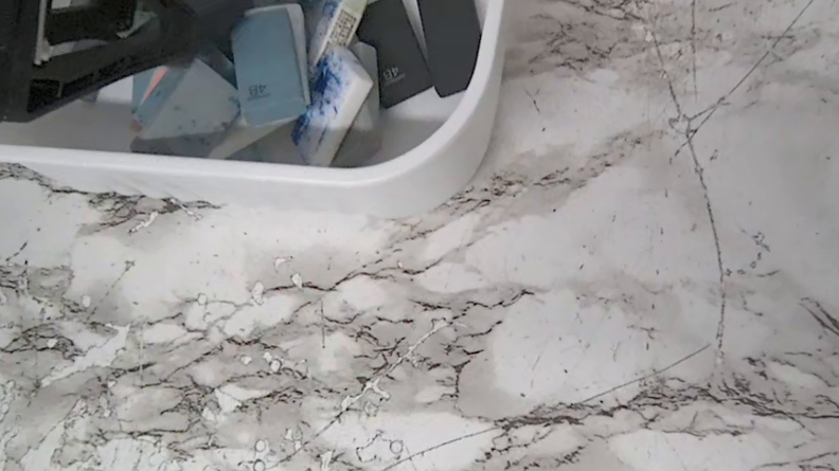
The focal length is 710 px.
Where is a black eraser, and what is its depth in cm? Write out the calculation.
Pixel: (381, 29)
Edges: (375, 1), (409, 98)
Apparent size = √((409 - 375)² + (98 - 1)²) = 103 px
Physical size ≈ 4.7 cm
Depth = focal length · physical size / apparent size = 710 · 4.7 / 103 = 32.4 cm
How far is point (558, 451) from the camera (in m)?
0.281
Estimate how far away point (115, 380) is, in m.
0.324
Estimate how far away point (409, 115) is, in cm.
32.3
